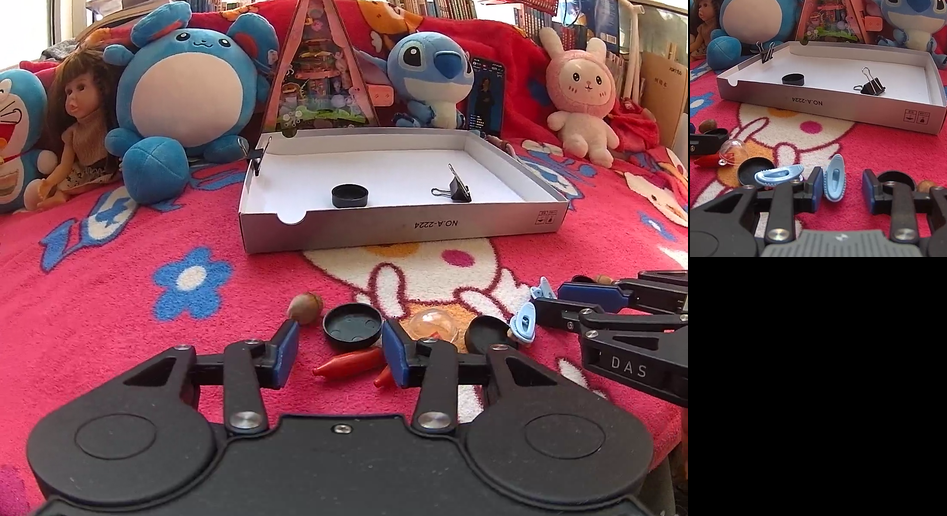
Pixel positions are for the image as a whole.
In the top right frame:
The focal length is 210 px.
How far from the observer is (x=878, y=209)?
0.091 m

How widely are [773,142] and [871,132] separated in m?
0.103

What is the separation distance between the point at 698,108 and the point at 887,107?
265mm

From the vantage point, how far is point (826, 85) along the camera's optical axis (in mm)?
324

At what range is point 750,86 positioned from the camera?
26.8 cm

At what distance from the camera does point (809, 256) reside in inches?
1.95

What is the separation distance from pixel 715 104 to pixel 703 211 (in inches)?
10.51

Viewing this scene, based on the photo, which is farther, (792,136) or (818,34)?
(818,34)

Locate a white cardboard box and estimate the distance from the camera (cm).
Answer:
(859, 112), 23.1 cm

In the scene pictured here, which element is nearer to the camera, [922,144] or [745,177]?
[745,177]

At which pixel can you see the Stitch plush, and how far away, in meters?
(915, 14), 0.353 meters

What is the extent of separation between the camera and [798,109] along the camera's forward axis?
10.22 inches

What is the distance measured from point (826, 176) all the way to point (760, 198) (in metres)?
0.072

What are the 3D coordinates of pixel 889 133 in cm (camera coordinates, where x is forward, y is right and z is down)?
(22.0, 7.5, 0.6)

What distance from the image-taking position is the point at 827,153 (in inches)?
7.96

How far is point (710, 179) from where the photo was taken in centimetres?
17.8

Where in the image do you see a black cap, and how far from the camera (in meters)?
[793,78], 0.334 meters

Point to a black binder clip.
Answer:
(871, 87)

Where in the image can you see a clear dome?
[734, 151]

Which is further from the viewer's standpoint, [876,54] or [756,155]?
[876,54]

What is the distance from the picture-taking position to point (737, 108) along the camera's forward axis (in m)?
0.283

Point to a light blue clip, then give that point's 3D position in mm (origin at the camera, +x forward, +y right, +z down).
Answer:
(834,182), at (154, 11, 39)

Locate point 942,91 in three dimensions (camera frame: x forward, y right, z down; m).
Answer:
(0.224, 0.146, -0.043)
